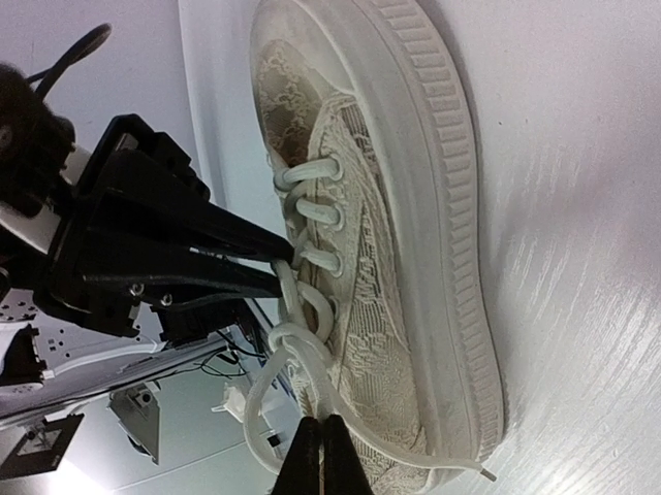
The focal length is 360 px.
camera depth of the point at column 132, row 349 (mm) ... 479
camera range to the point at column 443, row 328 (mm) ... 122
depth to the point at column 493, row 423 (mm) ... 133
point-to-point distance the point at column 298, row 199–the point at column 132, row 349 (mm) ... 483
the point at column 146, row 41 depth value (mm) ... 466
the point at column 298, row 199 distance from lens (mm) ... 128
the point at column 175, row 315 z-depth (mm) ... 502
